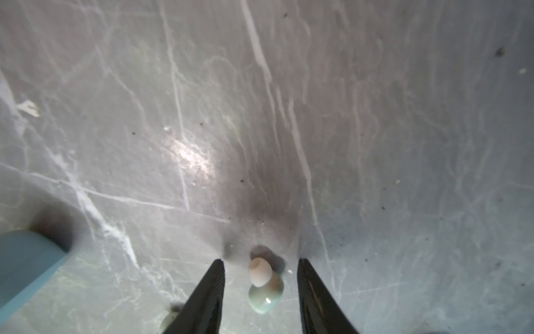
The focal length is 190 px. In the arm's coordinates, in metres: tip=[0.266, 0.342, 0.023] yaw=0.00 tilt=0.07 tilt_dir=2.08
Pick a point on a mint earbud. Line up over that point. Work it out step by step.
Mint earbud: at (264, 291)
Spot straight below the gripper: (259, 263)
Gap right in the picture ≈ 0.004 m
Gap up in the picture ≈ -0.011 m
Picture right, in the arm's axes = (cos(yaw), sin(yaw)) = (cos(0.00), sin(0.00)) = (1.000, 0.000)
Picture up, in the arm's axes = (-sin(yaw), cos(yaw)) = (0.000, 1.000)
Move = gap right × picture right + gap up × picture up = 0.004 × (1.000, 0.000) + (-0.011) × (0.000, 1.000) = (0.004, -0.011) m
Goal = tip + move = (0.266, 0.342) + (0.004, -0.011) = (0.270, 0.331) m
Length of the move = √(0.004² + (-0.011)²) = 0.012 m
Lined up before moving (within 0.02 m)? 0.012 < 0.02, so yes
